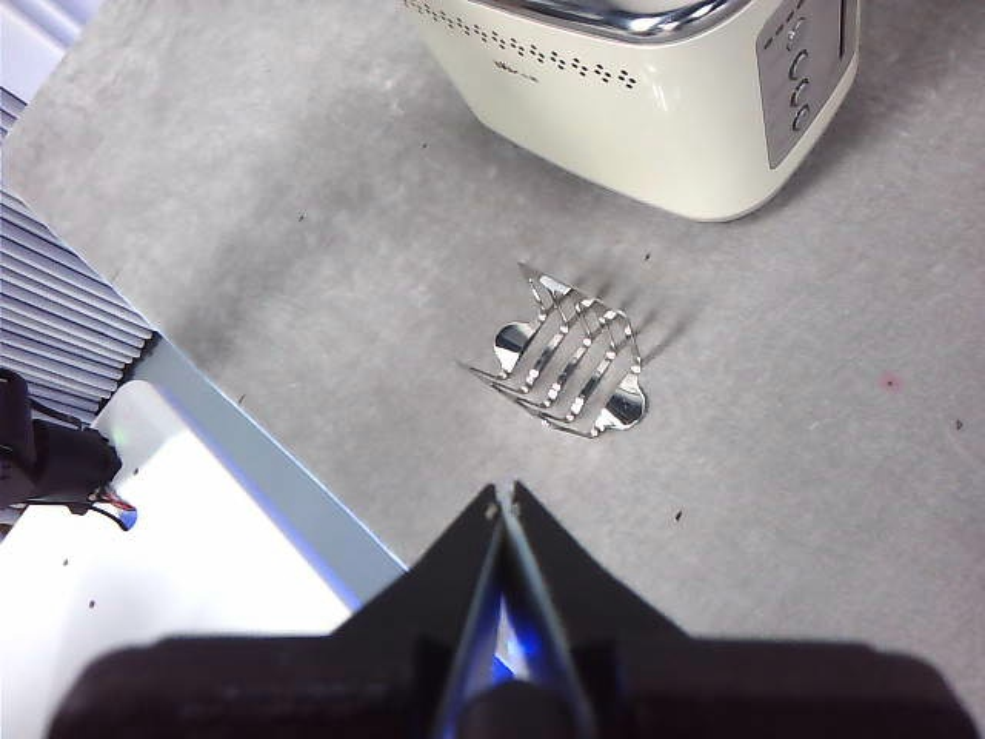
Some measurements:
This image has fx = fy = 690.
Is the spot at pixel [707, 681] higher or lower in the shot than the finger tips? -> Lower.
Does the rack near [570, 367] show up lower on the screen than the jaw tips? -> No.
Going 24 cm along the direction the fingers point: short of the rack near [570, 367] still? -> Yes.
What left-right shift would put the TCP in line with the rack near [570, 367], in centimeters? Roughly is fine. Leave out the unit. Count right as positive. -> 4
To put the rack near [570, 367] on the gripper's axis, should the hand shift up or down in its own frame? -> down
